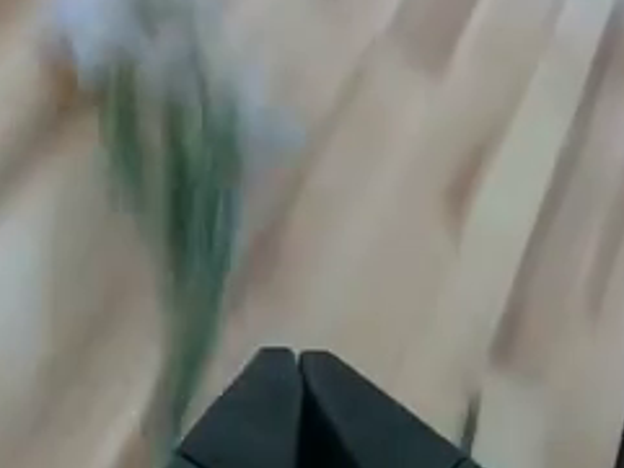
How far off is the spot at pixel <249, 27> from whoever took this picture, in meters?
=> Close to 0.404 m.
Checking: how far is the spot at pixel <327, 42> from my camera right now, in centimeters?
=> Maybe 43.0 cm.
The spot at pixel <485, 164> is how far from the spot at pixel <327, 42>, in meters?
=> Roughly 0.112 m in a straight line.
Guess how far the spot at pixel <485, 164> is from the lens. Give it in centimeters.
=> Approximately 47.0 cm.
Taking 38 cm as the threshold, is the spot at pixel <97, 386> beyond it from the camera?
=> Nope.
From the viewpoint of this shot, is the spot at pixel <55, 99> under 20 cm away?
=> Nope.
